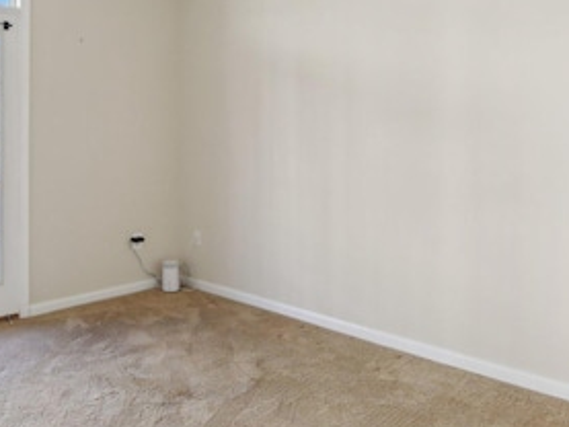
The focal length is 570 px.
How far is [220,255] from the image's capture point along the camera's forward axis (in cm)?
463

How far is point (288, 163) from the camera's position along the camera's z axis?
13.5 ft

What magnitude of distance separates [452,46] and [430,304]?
149cm

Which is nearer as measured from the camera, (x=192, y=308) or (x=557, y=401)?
(x=557, y=401)

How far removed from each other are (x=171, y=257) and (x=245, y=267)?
783 millimetres

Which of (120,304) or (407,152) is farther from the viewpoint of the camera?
(120,304)

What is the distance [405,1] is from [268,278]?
2156 mm

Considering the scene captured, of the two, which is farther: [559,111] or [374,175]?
[374,175]

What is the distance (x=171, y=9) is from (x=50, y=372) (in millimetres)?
3065

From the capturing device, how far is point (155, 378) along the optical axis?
10.0 feet

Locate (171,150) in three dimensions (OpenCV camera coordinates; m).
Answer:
(-1.00, -0.55, 4.79)

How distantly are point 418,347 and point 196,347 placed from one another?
1.30 m

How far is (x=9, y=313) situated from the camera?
380 cm

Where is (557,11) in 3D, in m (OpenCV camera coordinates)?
(1.32, -1.01, 2.93)

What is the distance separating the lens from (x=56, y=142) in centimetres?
392

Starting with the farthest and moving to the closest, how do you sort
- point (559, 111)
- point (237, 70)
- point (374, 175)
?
point (237, 70) > point (374, 175) > point (559, 111)

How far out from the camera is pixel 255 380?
3.13 meters

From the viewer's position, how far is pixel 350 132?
3746 mm

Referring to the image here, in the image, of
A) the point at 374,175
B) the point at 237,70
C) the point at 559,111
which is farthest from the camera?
the point at 237,70

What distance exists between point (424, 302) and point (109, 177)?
7.95 feet

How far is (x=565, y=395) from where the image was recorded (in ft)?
10.2

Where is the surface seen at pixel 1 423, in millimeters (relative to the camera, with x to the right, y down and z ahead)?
(-1263, 921, 2492)

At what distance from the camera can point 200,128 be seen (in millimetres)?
4652
